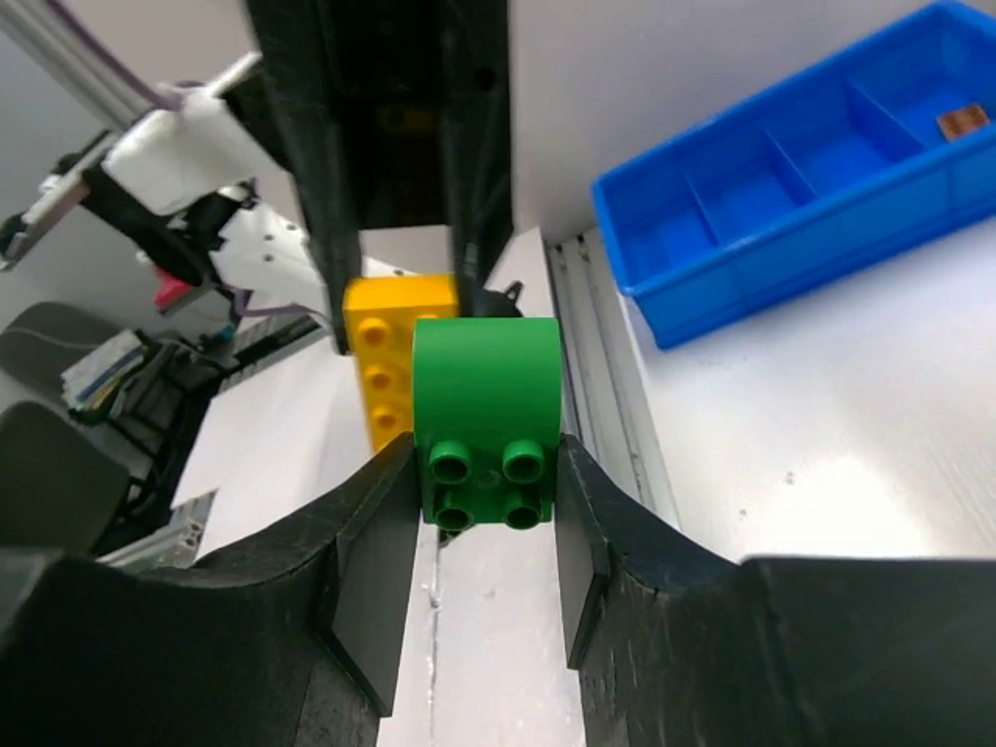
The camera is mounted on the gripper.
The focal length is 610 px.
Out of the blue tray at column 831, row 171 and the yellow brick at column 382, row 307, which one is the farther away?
The blue tray.

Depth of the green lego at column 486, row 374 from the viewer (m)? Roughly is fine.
0.13m.

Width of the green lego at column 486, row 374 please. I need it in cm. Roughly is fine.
3cm.

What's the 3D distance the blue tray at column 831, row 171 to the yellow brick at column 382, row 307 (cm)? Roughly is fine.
56cm.

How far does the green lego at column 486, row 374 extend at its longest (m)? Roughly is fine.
0.05m.

